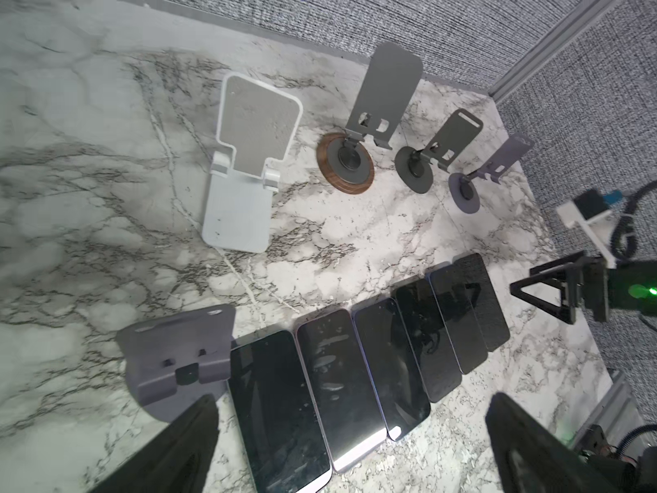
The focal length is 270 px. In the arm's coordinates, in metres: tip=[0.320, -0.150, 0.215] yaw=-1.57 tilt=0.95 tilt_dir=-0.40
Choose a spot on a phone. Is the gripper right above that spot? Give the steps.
Phone: pixel (267, 384)
Going straight down, the gripper lands at: (244, 388)
Gap right in the picture: about 0.021 m
Gap up in the picture: about 0.003 m
Picture right, in the arm's axes = (cos(yaw), sin(yaw)) = (cos(-1.57), sin(-1.57)) = (0.001, -1.000)
Picture up, in the arm's axes = (-sin(yaw), cos(yaw)) = (1.000, 0.001)
Move = gap right * picture right + gap up * picture up = 0.021 * (0.001, -1.000) + 0.003 * (1.000, 0.001) = (0.003, -0.021) m
Goal = tip + move = (0.320, -0.150) + (0.003, -0.021) = (0.323, -0.171) m
Distance to move = sqrt(0.003^2 + (-0.021)^2) = 0.021 m
Lined up (within 0.02 m)? 0.021 >= 0.02, so no
